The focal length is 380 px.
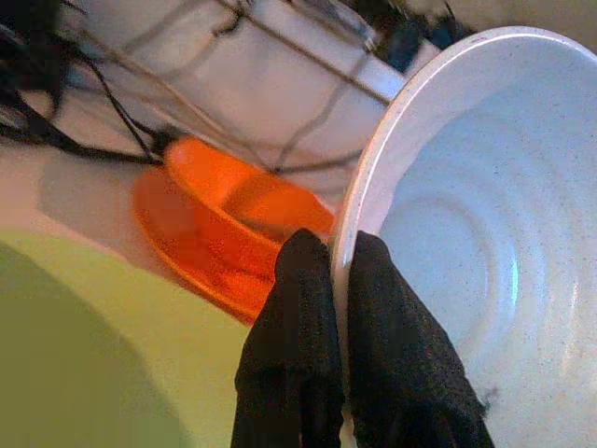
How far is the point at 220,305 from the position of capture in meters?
0.269

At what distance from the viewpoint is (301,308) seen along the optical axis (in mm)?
65

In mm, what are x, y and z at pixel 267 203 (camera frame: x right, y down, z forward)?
(-35, -30, 427)

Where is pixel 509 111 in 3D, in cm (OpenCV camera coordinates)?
(7.5, -4.2, 13.1)

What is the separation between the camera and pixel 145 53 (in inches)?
19.49

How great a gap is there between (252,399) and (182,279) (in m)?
0.233

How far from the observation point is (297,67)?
0.497 meters

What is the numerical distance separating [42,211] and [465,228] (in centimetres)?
28.0

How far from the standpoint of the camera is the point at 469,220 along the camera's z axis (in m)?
0.147

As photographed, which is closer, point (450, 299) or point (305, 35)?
point (450, 299)

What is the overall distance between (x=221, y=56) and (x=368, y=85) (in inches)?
7.85

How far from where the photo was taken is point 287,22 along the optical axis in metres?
0.471

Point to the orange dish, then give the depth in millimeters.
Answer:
(224, 224), 277 millimeters

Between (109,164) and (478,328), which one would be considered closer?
(478,328)

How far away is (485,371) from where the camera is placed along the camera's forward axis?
0.489ft

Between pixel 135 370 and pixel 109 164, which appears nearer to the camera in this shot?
pixel 135 370

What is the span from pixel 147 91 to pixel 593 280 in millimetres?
521

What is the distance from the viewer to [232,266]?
1.040 feet
